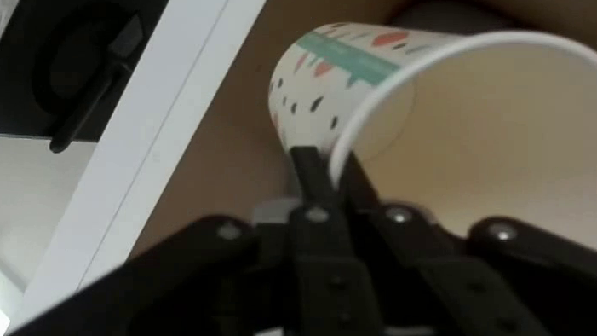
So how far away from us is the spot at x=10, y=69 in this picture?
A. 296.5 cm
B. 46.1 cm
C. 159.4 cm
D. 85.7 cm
B.
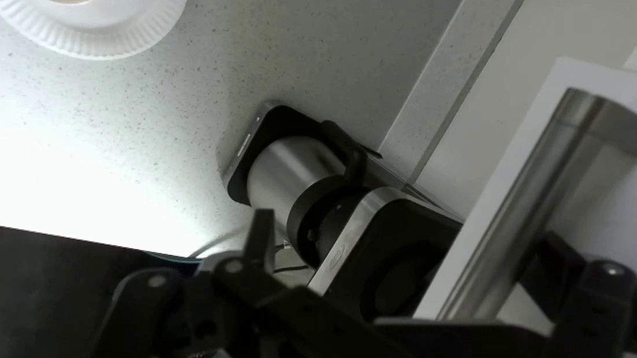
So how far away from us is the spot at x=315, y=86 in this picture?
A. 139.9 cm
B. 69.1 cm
B.
